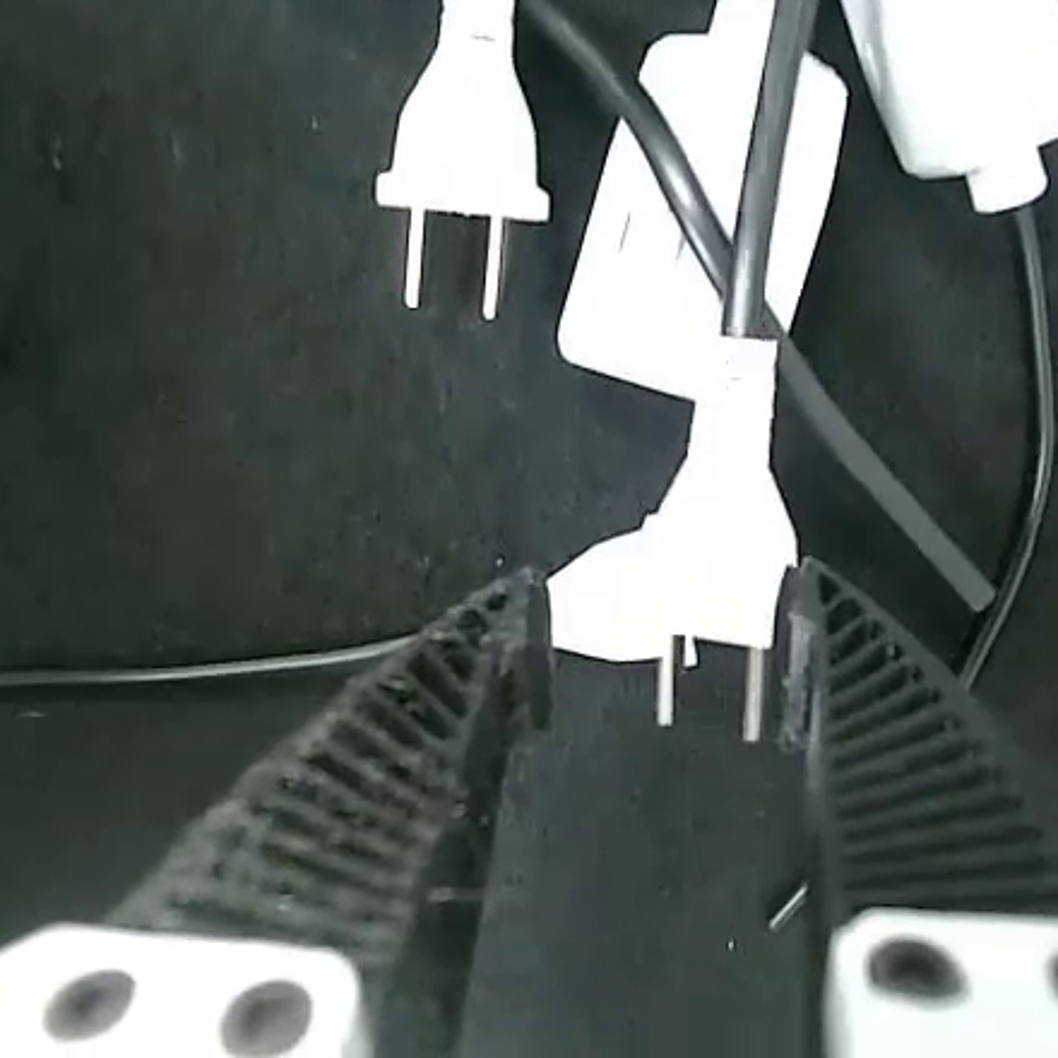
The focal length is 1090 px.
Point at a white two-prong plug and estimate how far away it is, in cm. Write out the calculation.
Location: (465, 145)
Endpoints: (394, 135), (530, 117)
Size in the image = √((530 - 394)² + (135 - 117)²) = 137 px
Physical size ≈ 1.9 cm
Distance = focal length × physical size / size in the image = 1090 × 1.9 / 137 = 15.1 cm
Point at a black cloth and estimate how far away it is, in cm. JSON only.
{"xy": [176, 434], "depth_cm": 17.7}
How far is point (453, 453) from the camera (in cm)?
17.8
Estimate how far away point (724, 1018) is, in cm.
19.0
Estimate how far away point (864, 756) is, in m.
0.099
